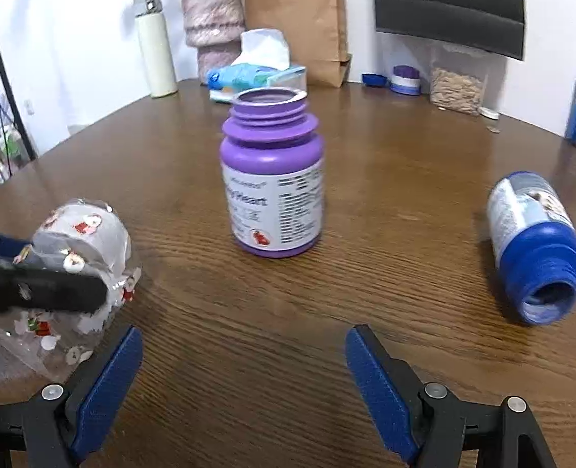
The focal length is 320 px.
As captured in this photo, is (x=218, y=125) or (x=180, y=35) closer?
(x=218, y=125)

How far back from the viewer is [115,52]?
30.39 inches

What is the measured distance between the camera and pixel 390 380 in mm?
80

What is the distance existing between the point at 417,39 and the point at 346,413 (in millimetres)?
641

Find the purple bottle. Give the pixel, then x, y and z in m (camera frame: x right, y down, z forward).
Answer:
[272, 181], at (-0.008, -0.028, 0.171)

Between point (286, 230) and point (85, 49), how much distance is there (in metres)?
1.124

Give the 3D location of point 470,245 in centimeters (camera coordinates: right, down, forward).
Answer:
(14.3, 0.8, 21.5)

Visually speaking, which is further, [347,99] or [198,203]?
[347,99]

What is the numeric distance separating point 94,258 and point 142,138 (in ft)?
1.068

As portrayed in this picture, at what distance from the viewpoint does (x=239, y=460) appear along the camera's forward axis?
0.112m

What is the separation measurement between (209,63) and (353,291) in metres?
0.606

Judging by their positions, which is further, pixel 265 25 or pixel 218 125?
pixel 265 25

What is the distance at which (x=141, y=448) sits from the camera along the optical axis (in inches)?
4.39

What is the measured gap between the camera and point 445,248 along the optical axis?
21.4 cm

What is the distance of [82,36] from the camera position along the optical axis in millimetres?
761

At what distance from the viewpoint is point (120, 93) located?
87.5 cm

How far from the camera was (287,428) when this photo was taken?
0.125 meters

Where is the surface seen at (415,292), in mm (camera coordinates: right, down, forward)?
(81, 36, 185)
